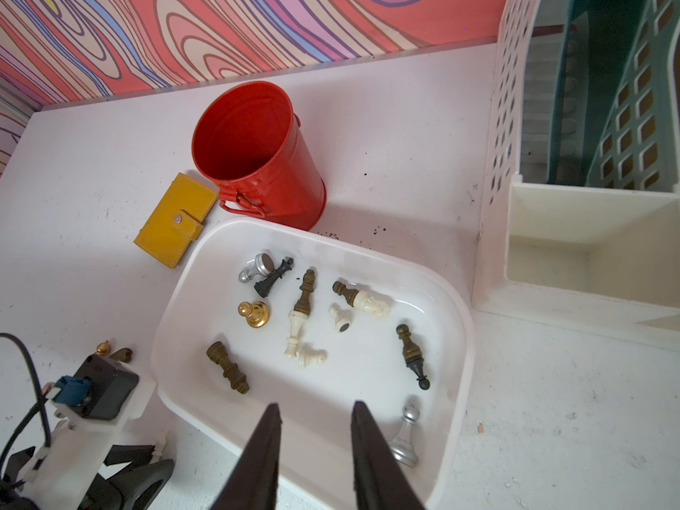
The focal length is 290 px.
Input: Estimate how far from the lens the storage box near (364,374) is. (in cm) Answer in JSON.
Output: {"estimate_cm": 26}
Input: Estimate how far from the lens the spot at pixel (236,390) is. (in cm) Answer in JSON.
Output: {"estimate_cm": 28}
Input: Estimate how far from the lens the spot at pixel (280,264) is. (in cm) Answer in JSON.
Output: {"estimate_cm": 31}
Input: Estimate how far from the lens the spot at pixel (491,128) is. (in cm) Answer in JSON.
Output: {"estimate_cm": 31}
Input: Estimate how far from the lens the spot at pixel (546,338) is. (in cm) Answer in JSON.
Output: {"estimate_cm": 25}
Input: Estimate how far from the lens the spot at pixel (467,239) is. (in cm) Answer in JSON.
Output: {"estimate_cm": 29}
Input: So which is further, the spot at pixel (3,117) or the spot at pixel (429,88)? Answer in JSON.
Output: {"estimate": "spot at pixel (3,117)"}
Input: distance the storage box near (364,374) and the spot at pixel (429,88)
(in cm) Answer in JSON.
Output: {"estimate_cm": 31}
